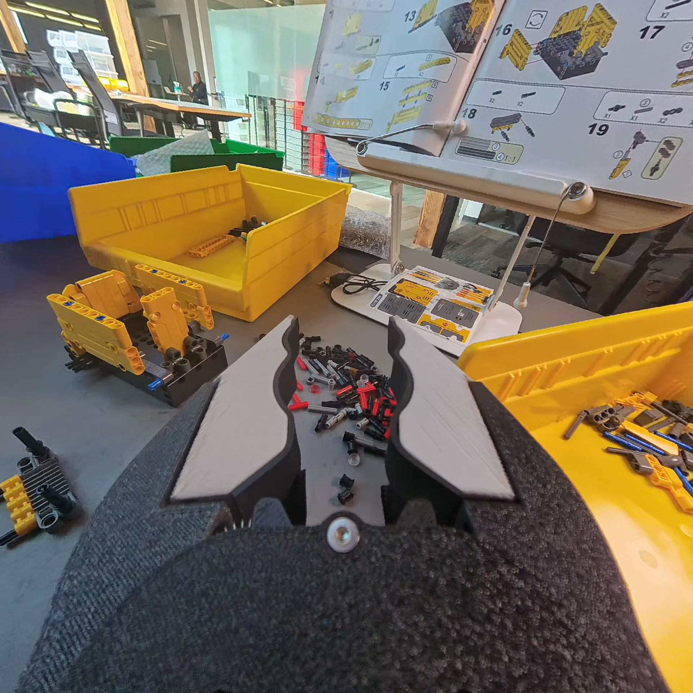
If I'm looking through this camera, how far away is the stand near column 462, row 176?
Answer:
0.245m.
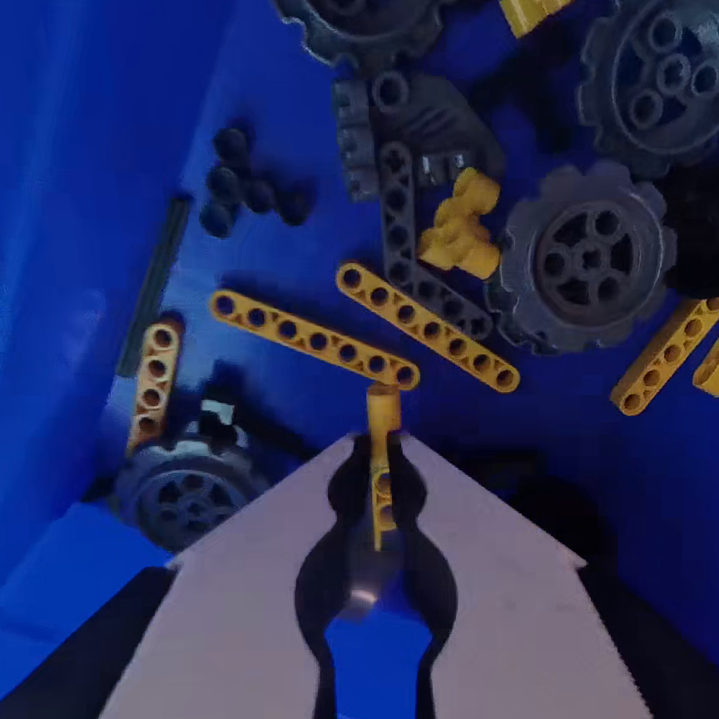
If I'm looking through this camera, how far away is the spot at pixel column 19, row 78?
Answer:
0.089m.
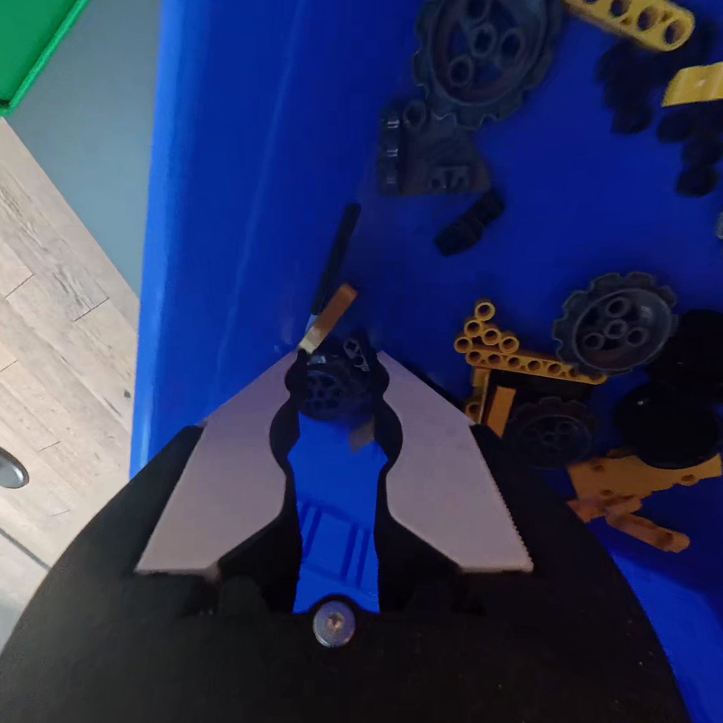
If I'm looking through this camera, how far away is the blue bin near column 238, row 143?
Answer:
0.066m.
